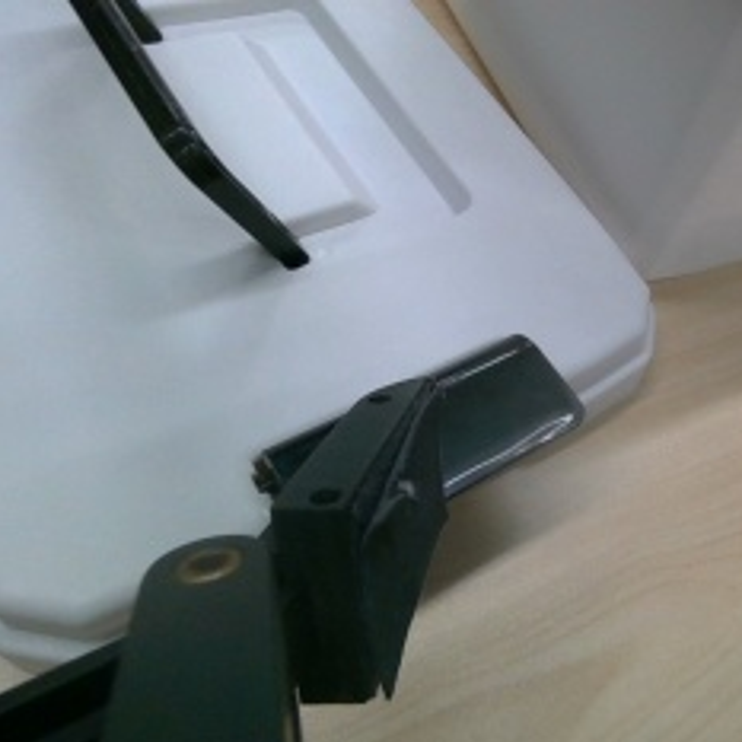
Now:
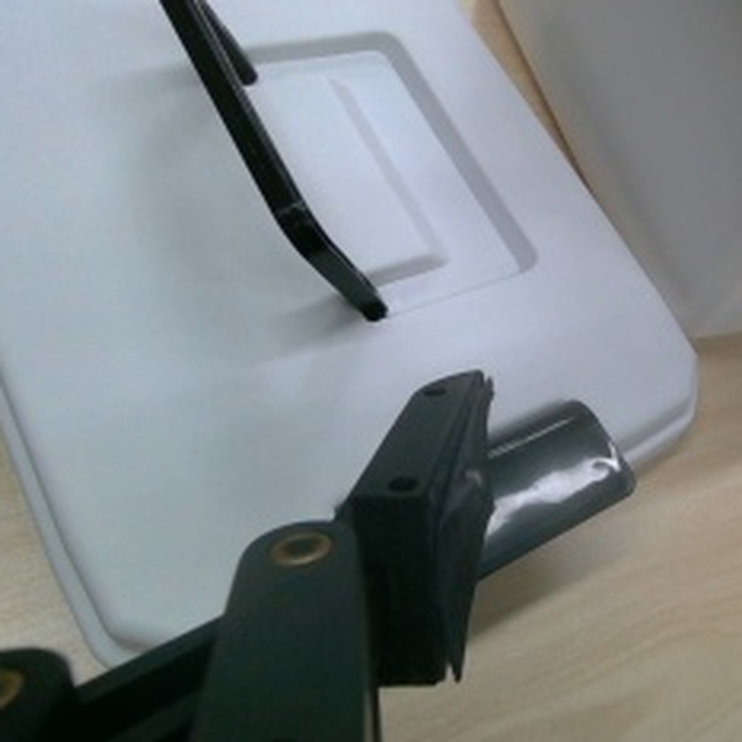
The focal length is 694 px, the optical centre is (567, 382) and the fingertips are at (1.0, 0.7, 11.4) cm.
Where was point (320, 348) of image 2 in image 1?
[233, 298]
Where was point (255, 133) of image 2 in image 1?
[144, 75]
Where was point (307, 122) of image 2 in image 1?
[216, 77]
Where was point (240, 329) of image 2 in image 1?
[143, 284]
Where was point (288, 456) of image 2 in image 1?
[199, 412]
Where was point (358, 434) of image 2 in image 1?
[275, 381]
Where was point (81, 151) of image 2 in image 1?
out of view
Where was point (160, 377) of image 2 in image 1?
[55, 337]
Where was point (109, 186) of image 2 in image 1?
out of view
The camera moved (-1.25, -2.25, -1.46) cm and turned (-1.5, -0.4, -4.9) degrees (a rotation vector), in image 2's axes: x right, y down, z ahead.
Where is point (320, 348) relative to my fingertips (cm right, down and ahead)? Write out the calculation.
In image 1: (233, 298)
Lens distortion: small
Without the rotation = (233, 298) rotated by (1.5, 0.4, 4.9) degrees = (247, 252)
Disparity in y = 252 - 348 = -96 px
Pixels from centre = 252 - 382 = -130 px
Depth = (focal length × move down - pixels from centre × move ahead) / disparity = (694 × (-2.25) - (-130) × (-1.46)) / (-96) = (-1561.5 - 189.8) / (-96) = -1751.3 / (-96) = 18.2 cm
Right of the camera = (x - centre x) × depth / focal length = (320 - 567) × 18.2 / 694 = -6.5 cm
Down from the camera = (y - centre y) × depth / focal length = (348 - 382) × 18.2 / 694 = -0.9 cm
From the fingertips = (right, down, depth) - fingertips = (-6.5, -0.9, 18.2) - (1.0, 0.7, 11.4) = (-7.5, -1.6, 6.8) cm
Between the fingers? no
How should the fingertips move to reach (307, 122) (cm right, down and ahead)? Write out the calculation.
In image 1: (216, 77)
Lens distortion: small
Without the rotation = (216, 77) rotated by (1.5, 0.4, 4.9) degrees = (246, 27)
Disparity in y = 27 - 122 = -95 px
Pixels from centre = 27 - 382 = -355 px
Depth = (focal length × move down - pixels from centre × move ahead) / disparity = (694 × (-2.25) - (-355) × (-1.46)) / (-95) = (-1561.5 - 518.3) / (-95) = -2079.8 / (-95) = 21.9 cm
Right of the camera = (x - centre x) × depth / focal length = (307 - 567) × 21.9 / 694 = -8.2 cm
Down from the camera = (y - centre y) × depth / focal length = (122 - 382) × 21.9 / 694 = -8.2 cm
From the fingertips = (right, down, depth) - fingertips = (-8.2, -8.2, 21.9) - (1.0, 0.7, 11.4) = (-9.2, -8.9, 10.5) cm
Between the fingers? no
